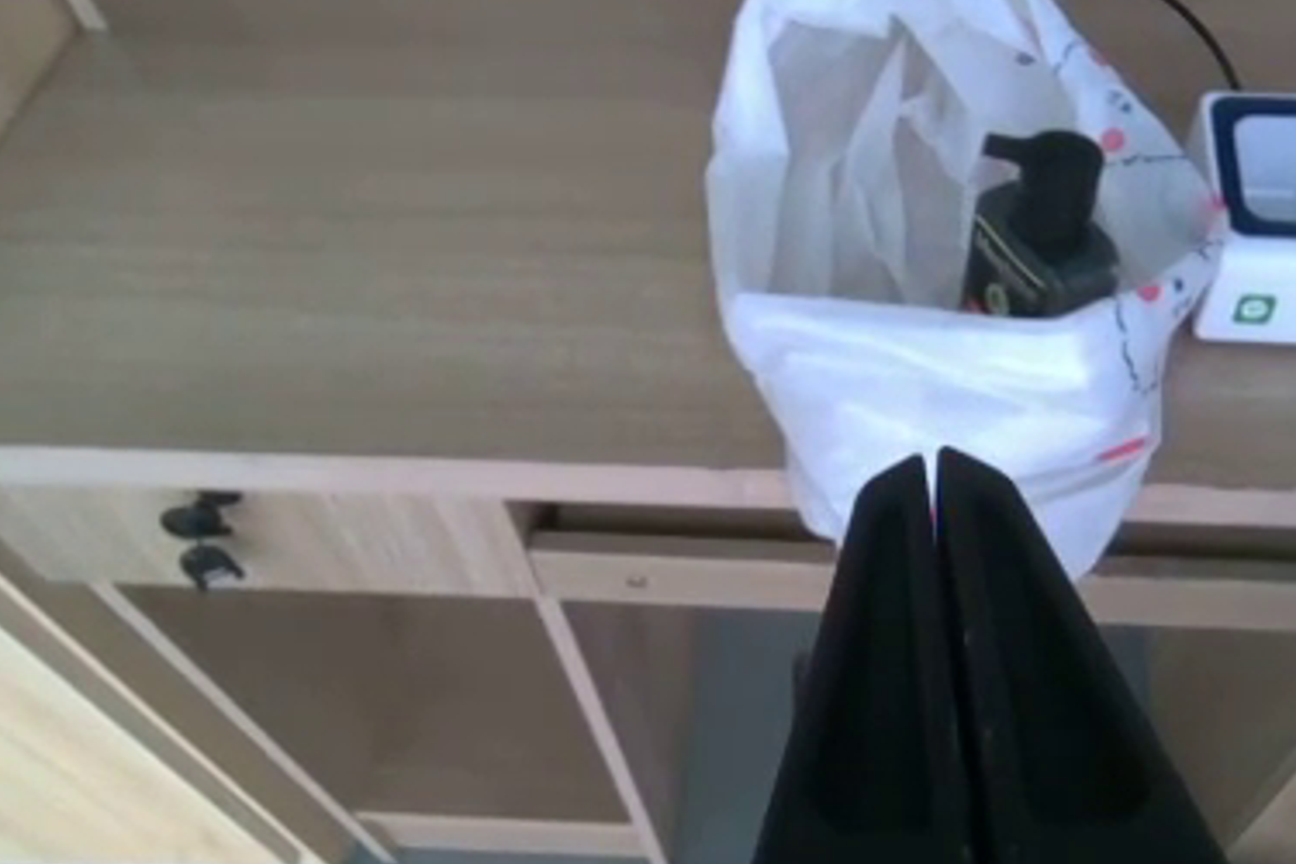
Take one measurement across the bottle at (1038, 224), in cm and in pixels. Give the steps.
Real span: about 5.2 cm
Endpoints: (972, 224), (1097, 224)
Span in the image = 1097 - 972 = 125 px
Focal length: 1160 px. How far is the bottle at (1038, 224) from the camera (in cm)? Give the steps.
Depth = focal length * real span / span in the image = 1160 * 5.2 / 125 = 48.3 cm
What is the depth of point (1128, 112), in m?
0.564
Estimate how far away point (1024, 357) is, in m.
0.443
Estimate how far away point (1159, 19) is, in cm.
75.0
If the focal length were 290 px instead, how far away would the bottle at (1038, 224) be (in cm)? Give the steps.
Depth = focal length * real span / span in the image = 290 * 5.2 / 125 = 12.1 cm
